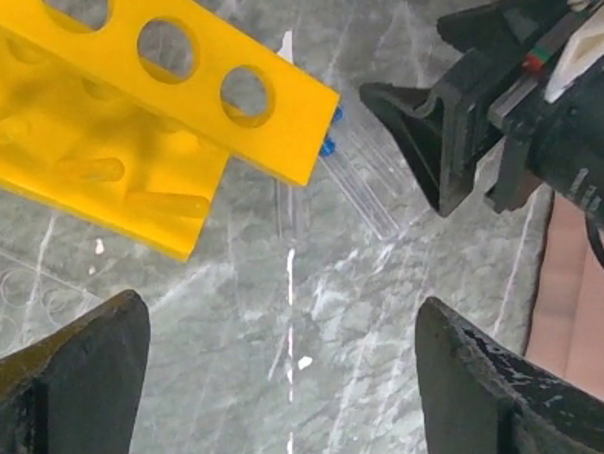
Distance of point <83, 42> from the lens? 0.203 m.
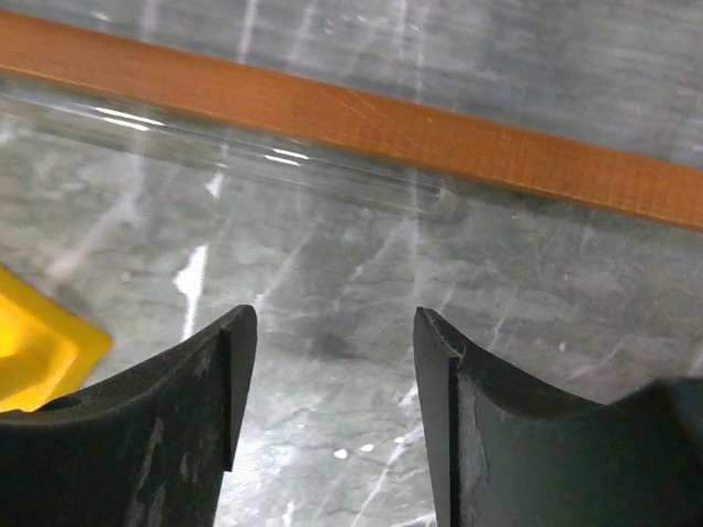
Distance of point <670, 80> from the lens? 0.185 m.
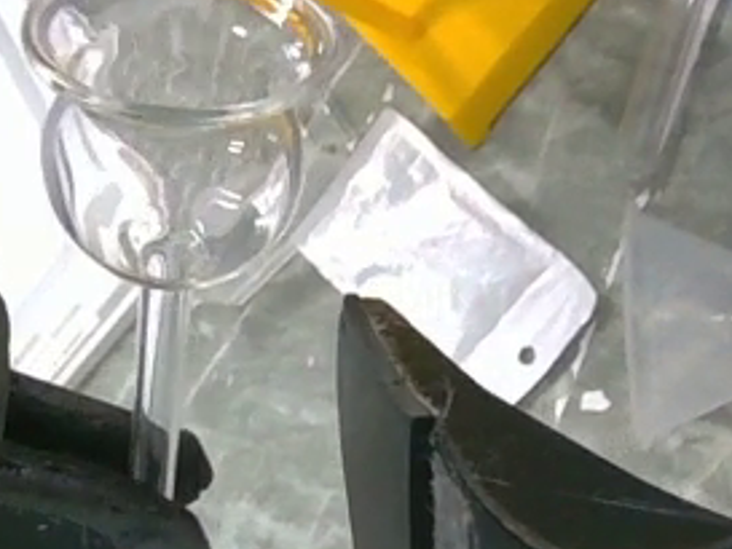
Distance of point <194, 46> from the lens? 0.143 m.
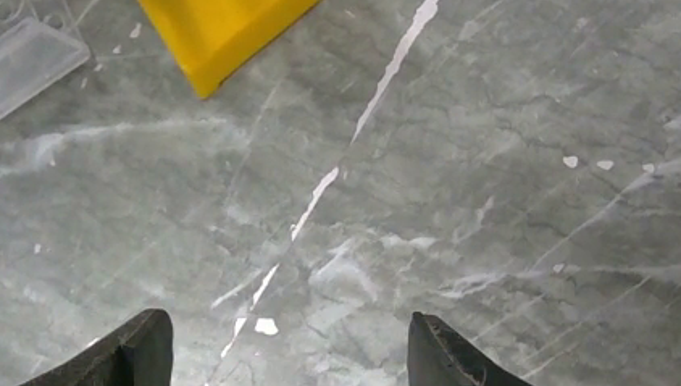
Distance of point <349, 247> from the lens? 0.252 m.
